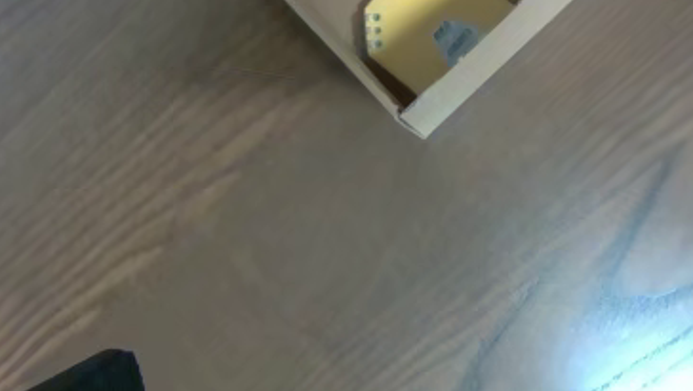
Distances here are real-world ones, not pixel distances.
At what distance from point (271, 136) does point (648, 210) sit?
0.797 ft

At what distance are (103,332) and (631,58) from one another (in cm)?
39.0

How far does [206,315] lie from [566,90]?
0.275 m

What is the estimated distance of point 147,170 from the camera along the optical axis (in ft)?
1.442

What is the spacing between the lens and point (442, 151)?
15.22 inches

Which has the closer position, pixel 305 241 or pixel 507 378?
pixel 507 378

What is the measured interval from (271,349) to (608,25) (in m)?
0.296

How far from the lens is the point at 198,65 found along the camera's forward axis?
432 millimetres

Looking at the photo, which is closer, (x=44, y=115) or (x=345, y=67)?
(x=345, y=67)

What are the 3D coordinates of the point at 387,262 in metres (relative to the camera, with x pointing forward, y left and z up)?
(0.395, -0.027, -0.042)

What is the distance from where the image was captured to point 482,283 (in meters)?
0.379

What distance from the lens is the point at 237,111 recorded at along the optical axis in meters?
0.424

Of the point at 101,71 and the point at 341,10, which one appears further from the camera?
the point at 101,71

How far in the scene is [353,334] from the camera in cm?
39.9

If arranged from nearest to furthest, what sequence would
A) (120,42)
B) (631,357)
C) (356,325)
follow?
(631,357) → (356,325) → (120,42)

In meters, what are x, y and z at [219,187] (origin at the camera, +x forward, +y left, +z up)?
(0.425, 0.083, 0.006)

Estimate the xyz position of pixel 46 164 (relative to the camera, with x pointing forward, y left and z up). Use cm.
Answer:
(46.0, 20.8, 2.2)

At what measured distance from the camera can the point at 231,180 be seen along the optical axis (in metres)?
0.423

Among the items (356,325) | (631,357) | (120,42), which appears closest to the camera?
(631,357)

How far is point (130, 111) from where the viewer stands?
0.444m

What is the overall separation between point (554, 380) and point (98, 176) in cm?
33.2

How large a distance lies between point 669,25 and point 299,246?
0.270 meters

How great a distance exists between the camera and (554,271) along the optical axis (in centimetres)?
36.7
